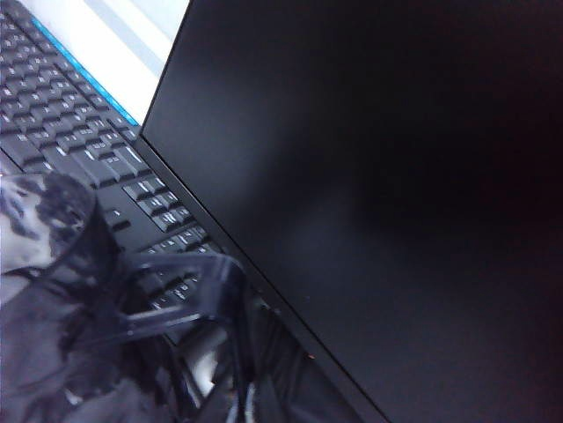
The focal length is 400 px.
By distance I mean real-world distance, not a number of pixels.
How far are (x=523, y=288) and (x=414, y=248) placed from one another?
48 millimetres

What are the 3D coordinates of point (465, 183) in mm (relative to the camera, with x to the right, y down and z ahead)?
(77, -11, 173)

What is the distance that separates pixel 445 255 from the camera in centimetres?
18.7

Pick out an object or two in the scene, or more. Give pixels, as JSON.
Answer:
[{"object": "black cup", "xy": [53, 308]}]

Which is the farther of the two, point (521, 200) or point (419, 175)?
point (419, 175)

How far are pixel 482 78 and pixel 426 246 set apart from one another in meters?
0.077

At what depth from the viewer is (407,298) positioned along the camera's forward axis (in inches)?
8.02

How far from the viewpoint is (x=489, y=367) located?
189mm

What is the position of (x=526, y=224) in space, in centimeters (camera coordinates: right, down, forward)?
(9.8, 0.6, 16.4)

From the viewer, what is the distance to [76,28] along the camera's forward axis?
437 mm

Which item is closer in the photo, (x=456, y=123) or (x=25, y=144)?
(x=456, y=123)

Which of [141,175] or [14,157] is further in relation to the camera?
[141,175]

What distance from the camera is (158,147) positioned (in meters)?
0.281

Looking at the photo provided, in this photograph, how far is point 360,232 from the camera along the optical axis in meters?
0.209

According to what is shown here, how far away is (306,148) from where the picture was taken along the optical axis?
21.3 centimetres

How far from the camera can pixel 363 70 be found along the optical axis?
7.28 inches

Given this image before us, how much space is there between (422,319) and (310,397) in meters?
0.136

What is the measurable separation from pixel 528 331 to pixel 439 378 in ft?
0.172
